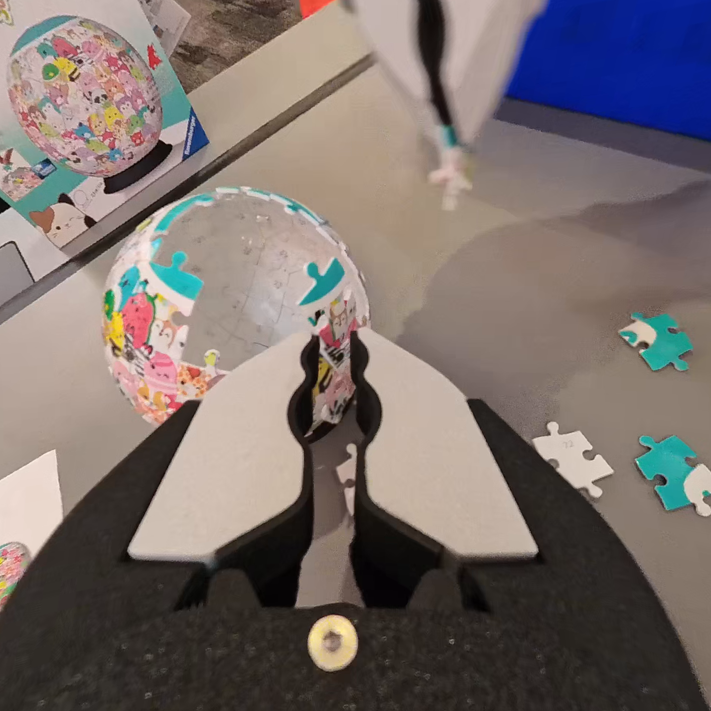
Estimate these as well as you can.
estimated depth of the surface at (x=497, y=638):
49 mm
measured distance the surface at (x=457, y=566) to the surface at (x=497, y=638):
13 mm
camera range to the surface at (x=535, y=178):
317 mm
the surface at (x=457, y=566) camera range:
62 mm
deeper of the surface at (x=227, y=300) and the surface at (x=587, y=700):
The surface at (x=227, y=300)
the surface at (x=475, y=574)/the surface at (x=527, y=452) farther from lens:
The surface at (x=527, y=452)
